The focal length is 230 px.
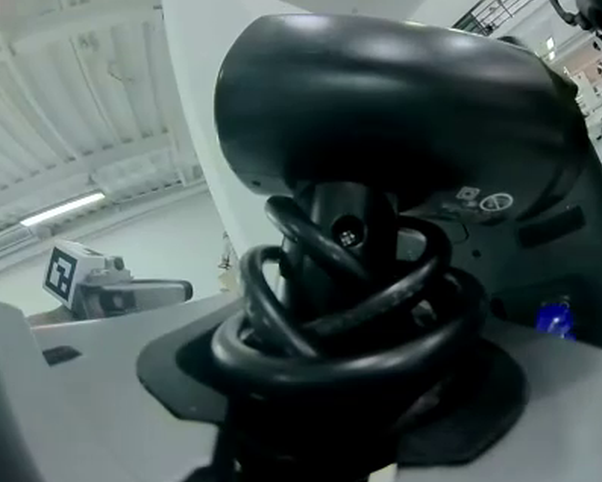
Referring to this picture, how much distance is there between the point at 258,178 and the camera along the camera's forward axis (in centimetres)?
10.0

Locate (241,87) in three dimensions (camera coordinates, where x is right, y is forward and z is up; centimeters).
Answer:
(-2.4, 7.3, 5.6)

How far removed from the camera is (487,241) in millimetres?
355

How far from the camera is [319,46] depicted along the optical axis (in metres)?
0.062

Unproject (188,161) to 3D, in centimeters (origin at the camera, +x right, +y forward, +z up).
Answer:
(-160.5, 296.4, 104.2)

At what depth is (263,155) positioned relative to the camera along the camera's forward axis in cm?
9.0

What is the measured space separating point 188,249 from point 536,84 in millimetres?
4154

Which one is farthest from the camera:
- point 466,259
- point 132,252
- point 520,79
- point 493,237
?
point 132,252

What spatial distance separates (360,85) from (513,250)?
456mm

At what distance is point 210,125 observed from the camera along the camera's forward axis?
455mm

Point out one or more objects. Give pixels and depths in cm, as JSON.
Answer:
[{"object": "black hair dryer", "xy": [379, 118], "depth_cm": 6.8}]

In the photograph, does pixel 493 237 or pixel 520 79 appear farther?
pixel 493 237

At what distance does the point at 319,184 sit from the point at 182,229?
417.6cm

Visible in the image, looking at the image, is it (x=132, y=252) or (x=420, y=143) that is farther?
(x=132, y=252)

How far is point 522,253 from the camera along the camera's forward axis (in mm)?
311

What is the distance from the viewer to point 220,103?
0.078 m

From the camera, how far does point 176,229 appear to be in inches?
147.28

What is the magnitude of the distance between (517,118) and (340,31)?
7.5 cm
